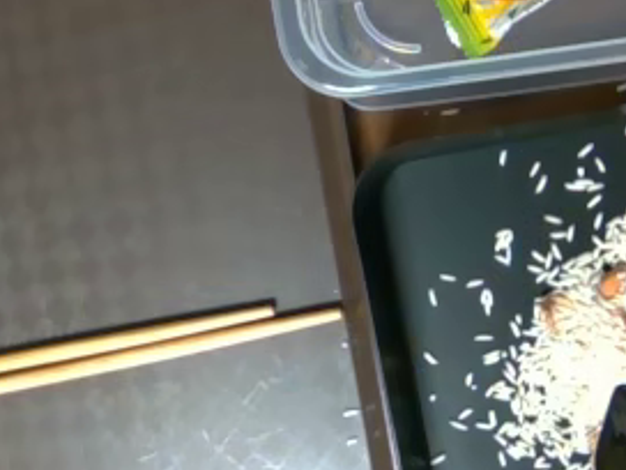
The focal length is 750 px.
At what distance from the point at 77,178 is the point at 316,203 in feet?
0.344

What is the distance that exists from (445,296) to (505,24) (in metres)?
0.106

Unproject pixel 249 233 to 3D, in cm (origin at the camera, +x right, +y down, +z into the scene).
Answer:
(-2.7, -0.1, 31.1)

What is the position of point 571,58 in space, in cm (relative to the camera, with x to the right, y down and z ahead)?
(8.7, -6.0, 26.2)

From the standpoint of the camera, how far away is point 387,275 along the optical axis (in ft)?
1.006

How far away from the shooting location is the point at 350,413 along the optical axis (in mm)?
316

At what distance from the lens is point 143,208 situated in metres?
0.314

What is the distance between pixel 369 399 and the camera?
31.4cm

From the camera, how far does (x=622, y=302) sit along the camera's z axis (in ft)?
0.970

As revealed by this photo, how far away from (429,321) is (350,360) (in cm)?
3.5

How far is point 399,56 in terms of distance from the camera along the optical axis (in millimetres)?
289

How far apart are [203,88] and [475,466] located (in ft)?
0.612

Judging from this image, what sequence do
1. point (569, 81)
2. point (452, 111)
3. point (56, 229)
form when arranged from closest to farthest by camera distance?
point (569, 81)
point (452, 111)
point (56, 229)

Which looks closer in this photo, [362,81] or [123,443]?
[362,81]

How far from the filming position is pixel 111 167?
1.027ft

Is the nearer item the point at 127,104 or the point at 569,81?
the point at 569,81

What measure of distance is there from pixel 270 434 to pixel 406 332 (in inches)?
2.85

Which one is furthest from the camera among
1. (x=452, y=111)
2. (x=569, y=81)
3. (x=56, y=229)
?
(x=56, y=229)

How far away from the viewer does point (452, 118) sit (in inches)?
11.59

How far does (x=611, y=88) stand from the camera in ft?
0.937

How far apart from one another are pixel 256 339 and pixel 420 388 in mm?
68

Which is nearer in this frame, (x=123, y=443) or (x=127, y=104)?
(x=127, y=104)

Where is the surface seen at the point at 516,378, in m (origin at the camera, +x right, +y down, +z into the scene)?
(0.077, 0.055, 0.306)
